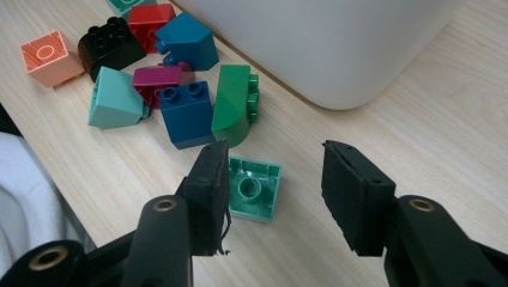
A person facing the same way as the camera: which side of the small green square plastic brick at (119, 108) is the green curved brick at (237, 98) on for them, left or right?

right

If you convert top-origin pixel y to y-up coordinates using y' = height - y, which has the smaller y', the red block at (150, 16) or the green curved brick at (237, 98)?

the green curved brick

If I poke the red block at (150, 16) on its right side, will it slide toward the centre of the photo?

no

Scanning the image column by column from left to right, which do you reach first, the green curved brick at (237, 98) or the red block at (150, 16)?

the red block

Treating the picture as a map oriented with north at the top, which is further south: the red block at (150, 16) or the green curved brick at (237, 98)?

the green curved brick

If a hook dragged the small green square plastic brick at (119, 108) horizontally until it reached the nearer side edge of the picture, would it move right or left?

left

